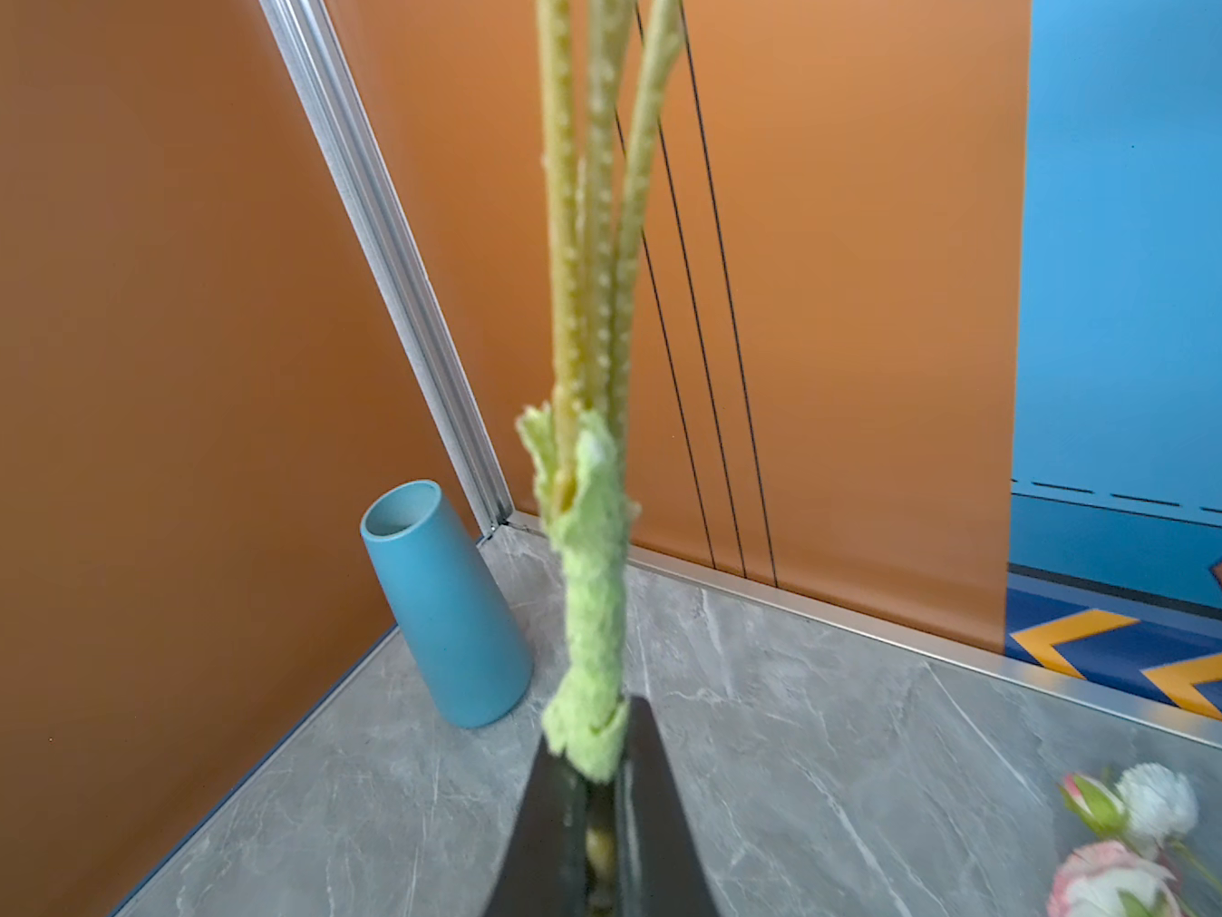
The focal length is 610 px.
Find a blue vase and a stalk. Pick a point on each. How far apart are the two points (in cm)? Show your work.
Blue vase: at (449, 608), depth ≈ 51.5 cm
Stalk: at (594, 590), depth ≈ 7.2 cm
Difference across the image ≈ 20.5 cm
Depth difference = 51.5 − 7.2 = 44.3 cm
Straight-line distance = √(difference across the image² + depth difference²) = √(20.5² + 44.3²) = 48.8 cm
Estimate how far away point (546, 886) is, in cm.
6.1
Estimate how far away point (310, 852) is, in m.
0.513
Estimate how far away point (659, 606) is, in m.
0.638
